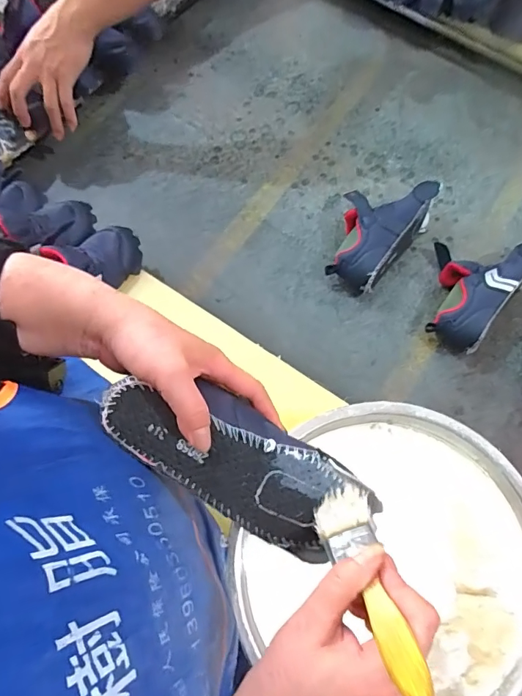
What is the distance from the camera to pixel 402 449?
19.87 inches

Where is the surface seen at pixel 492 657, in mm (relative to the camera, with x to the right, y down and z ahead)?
(238, 319, 430)

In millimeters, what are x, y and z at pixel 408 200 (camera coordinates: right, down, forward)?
(224, -219, 707)

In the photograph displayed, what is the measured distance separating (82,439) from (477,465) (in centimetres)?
42.5

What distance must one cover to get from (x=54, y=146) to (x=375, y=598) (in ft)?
2.799

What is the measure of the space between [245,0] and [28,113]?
1.688ft

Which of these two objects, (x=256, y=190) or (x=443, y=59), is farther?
(x=443, y=59)

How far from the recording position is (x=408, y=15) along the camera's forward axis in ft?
3.015

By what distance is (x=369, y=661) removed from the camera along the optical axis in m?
0.227

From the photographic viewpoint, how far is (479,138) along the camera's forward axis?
2.785ft

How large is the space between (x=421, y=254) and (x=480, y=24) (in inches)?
17.98

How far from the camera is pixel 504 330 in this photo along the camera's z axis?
706 millimetres

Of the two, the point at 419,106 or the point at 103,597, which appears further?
the point at 419,106

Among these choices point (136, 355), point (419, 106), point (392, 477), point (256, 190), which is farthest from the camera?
point (419, 106)

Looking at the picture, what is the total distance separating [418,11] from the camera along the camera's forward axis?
89.7cm

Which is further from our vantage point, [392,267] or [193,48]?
[193,48]

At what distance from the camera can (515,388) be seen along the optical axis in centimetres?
67.8

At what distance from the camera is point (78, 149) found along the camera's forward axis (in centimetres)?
81.8

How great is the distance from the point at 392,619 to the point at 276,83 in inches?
36.12

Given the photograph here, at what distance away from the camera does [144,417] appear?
31.6 centimetres

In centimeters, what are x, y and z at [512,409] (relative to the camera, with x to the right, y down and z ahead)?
(37.7, 9.4, 66.3)

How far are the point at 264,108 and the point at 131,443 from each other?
2.463ft

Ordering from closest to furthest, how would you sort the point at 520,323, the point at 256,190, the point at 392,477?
the point at 392,477 → the point at 520,323 → the point at 256,190
